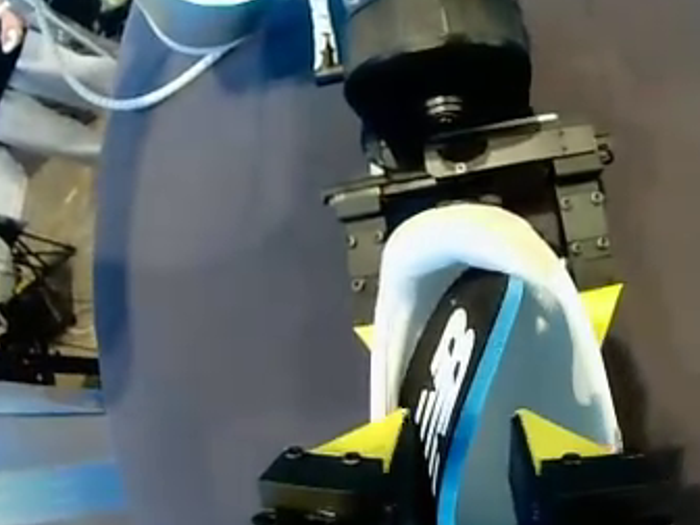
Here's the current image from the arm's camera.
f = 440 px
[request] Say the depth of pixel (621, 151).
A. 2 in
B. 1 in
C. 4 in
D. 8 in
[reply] D.
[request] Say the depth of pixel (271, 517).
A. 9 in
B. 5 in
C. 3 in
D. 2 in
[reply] C.
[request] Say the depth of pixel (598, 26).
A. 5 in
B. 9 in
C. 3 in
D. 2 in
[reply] B.
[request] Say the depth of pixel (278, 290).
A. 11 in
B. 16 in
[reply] A.
